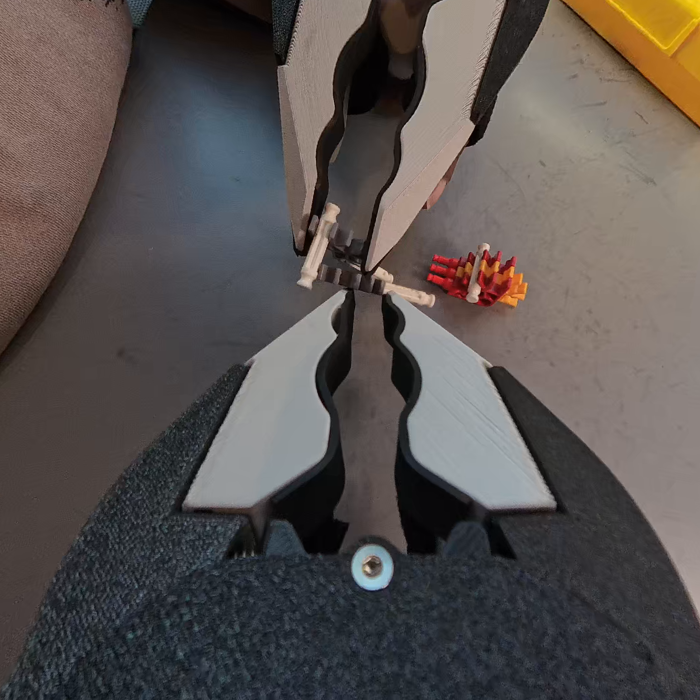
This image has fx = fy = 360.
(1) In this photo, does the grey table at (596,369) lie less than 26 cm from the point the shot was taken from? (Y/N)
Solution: Y.
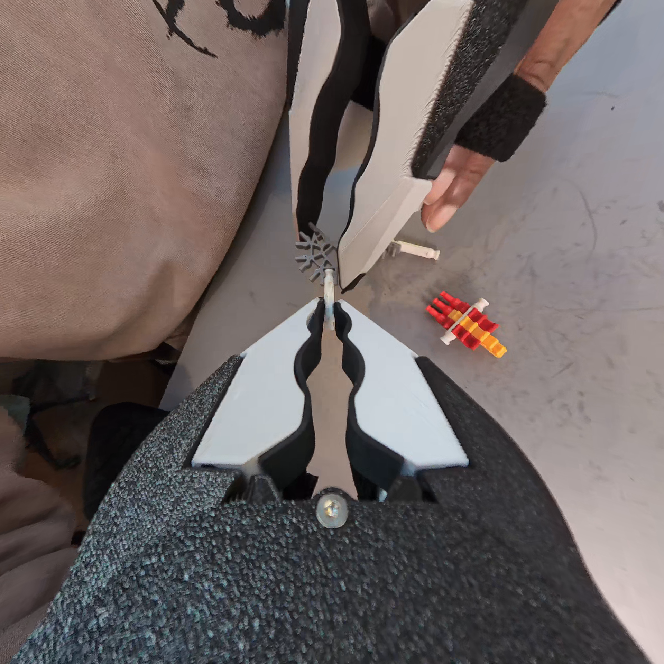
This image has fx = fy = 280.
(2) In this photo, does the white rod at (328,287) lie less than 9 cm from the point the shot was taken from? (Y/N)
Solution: N.
